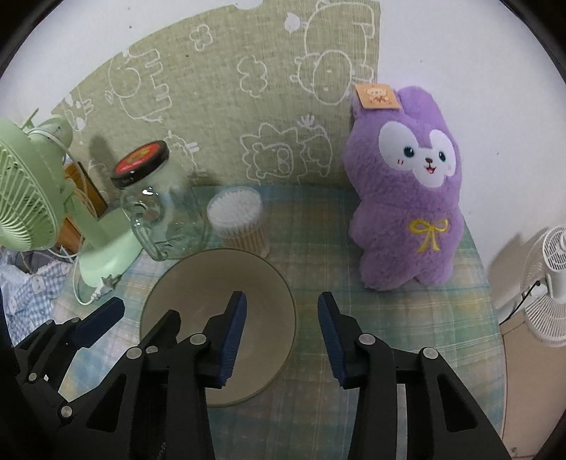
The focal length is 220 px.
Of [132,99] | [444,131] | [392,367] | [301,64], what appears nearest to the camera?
[392,367]

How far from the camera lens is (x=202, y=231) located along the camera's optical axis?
27.1 centimetres

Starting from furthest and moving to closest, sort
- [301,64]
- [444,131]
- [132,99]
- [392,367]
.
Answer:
[132,99] → [301,64] → [444,131] → [392,367]

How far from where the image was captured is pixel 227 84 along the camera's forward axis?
20.8 cm

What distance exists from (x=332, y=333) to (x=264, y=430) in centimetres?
14.4

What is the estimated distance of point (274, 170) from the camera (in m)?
0.306

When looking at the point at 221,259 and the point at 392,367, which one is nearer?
the point at 392,367

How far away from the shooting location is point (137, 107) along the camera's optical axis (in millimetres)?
225

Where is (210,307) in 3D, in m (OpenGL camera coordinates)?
(-0.062, -0.057, -0.178)

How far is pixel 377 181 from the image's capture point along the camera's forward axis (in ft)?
0.583

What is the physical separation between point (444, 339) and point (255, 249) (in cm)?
23.1

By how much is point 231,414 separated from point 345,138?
0.333 meters

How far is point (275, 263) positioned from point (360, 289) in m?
0.099

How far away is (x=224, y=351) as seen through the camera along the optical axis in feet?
0.240

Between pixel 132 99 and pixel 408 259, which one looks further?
pixel 132 99

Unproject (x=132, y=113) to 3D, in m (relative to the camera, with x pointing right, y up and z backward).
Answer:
(-0.230, 0.198, -0.232)

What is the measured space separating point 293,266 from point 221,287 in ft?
0.305

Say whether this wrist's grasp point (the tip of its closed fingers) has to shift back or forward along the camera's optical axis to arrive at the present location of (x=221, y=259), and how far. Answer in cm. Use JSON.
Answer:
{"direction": "forward", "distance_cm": 5.0}

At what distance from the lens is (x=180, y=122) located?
250 millimetres

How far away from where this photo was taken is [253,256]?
0.173 m

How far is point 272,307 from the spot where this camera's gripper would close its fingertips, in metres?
0.029

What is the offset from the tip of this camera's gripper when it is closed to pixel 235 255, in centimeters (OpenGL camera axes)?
(-3.9, 2.6, -4.8)

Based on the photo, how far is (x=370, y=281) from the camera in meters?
0.207

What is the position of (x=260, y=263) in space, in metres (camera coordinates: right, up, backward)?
(-0.017, -0.016, -0.169)

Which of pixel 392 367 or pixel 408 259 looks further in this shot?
pixel 408 259

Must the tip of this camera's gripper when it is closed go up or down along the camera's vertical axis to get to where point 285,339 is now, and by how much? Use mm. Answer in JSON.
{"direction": "down", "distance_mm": 27}

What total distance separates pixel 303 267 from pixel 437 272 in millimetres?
150
